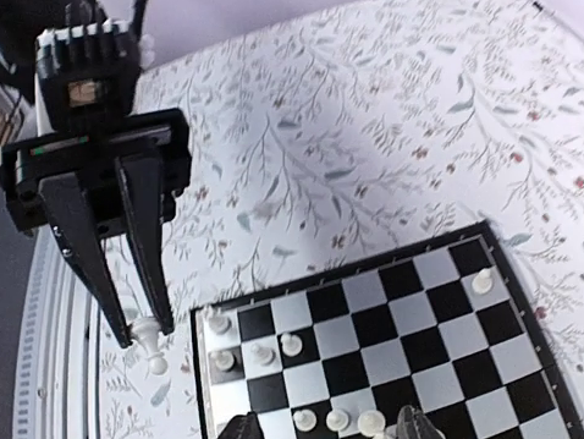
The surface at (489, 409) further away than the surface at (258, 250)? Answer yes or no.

no

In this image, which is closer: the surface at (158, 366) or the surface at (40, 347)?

the surface at (158, 366)

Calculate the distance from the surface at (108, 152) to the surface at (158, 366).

approx. 10 centimeters

